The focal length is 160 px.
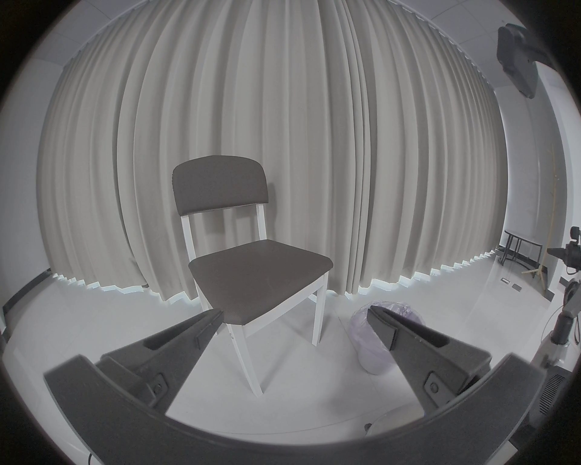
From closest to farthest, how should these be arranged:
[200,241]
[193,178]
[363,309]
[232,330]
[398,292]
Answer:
[232,330]
[193,178]
[363,309]
[200,241]
[398,292]

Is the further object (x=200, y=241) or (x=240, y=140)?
(x=200, y=241)

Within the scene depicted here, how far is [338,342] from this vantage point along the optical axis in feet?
2.048

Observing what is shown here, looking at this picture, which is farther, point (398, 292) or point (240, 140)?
point (398, 292)

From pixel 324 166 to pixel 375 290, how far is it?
90.4 cm

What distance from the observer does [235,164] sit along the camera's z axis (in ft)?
1.906

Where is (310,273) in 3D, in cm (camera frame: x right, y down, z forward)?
(5.3, 11.1, 42.5)

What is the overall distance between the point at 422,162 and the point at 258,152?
1.069m

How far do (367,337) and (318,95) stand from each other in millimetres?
1067

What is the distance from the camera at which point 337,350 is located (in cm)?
58.3

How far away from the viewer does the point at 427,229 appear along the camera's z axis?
3.145ft

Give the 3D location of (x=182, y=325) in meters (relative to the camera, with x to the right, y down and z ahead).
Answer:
(-0.055, 0.046, 0.062)

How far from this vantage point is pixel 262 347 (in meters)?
0.612

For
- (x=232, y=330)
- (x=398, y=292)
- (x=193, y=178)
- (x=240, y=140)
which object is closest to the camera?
(x=232, y=330)

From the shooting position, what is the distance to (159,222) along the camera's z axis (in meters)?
0.719

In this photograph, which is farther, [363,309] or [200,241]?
[200,241]

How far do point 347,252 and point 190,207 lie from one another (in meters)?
0.793

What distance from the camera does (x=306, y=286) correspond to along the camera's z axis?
404mm

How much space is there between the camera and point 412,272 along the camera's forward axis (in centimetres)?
101.1

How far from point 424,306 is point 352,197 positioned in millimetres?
853

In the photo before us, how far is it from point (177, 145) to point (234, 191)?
0.473 meters

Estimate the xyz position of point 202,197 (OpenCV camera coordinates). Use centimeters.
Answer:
(-31.3, -12.7, 50.1)

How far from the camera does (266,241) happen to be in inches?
26.73
